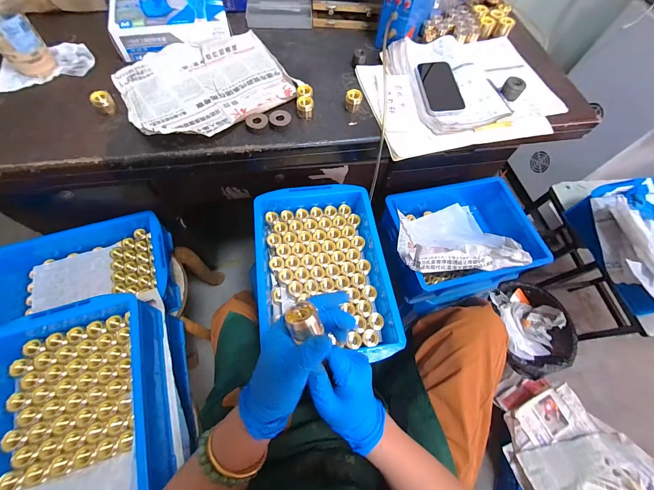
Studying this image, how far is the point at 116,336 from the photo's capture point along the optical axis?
49.5 cm

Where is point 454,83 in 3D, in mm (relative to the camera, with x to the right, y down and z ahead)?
(262, -331, 567)

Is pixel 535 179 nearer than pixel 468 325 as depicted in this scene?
No

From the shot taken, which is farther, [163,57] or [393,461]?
[163,57]

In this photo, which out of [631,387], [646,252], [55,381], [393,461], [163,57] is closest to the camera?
[393,461]

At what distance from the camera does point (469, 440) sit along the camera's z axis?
43.7 centimetres

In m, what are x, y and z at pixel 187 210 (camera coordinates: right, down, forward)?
(-0.384, -0.096, 0.762)

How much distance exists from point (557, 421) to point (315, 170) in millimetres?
1072

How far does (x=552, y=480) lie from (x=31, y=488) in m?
1.171

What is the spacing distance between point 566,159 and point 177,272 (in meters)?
1.520

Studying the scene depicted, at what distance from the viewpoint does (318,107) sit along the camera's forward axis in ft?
1.803

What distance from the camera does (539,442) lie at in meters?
0.849

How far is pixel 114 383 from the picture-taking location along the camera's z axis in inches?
18.69

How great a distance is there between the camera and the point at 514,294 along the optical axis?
3.192 ft

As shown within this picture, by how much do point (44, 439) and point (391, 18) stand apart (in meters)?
0.975

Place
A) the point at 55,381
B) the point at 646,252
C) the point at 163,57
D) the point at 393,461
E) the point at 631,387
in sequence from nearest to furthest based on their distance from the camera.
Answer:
the point at 393,461 < the point at 55,381 < the point at 163,57 < the point at 646,252 < the point at 631,387

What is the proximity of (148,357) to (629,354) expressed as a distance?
1674 millimetres

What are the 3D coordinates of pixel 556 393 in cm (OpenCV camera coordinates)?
(74.4, 48.2, 89.7)

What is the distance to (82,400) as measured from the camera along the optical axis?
1.496 feet

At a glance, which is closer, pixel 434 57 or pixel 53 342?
pixel 53 342

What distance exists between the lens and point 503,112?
540 mm

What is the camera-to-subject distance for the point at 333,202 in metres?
0.642

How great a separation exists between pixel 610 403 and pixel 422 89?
140.6cm
